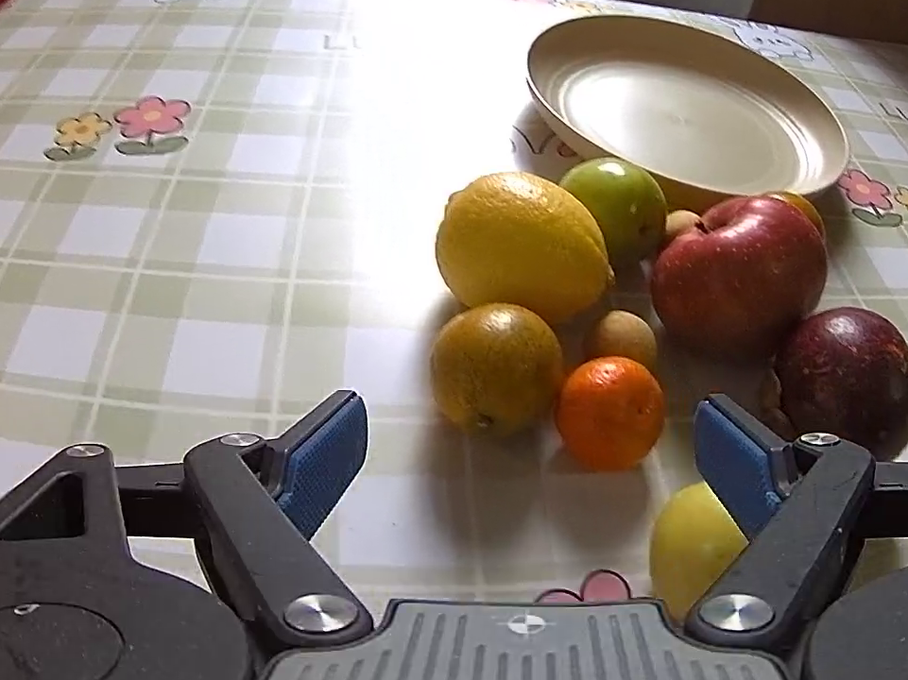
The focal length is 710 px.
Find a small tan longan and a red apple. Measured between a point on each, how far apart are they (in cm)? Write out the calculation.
Small tan longan: at (621, 340), depth ≈ 24.6 cm
Red apple: at (737, 274), depth ≈ 24.2 cm
Offset across the image ≈ 4.7 cm
Depth offset = 24.6 − 24.2 = 0.4 cm
Straight-line distance = √(offset across the image² + depth offset²) = √(4.7² + 0.4²) = 4.7 cm
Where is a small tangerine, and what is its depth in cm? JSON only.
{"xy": [609, 414], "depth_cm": 21.2}
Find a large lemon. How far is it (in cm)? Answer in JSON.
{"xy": [520, 246], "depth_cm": 24.2}
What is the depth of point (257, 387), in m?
0.229
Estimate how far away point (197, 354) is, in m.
0.233
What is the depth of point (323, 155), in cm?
33.2
